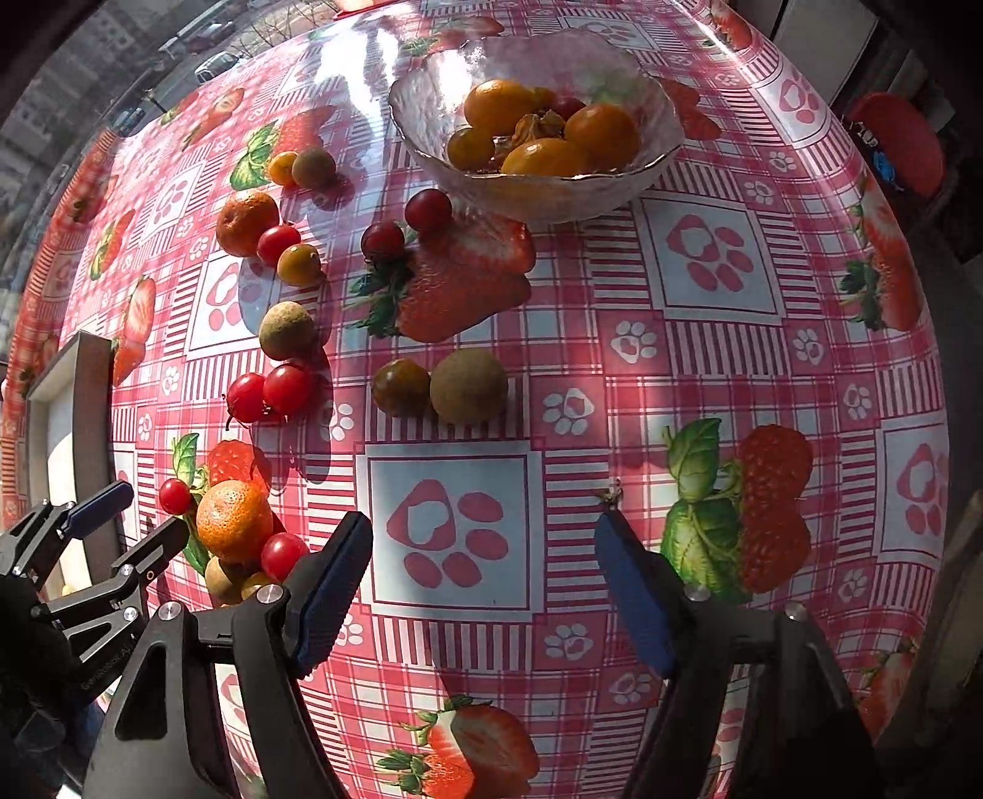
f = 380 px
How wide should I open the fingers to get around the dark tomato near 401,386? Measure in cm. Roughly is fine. Roughly 2 centimeters.
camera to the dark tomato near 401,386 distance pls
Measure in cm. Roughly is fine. I'd say 13 centimeters.
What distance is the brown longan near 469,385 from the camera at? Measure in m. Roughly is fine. It's 0.13 meters away.
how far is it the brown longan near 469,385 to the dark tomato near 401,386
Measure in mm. About 26 millimeters.
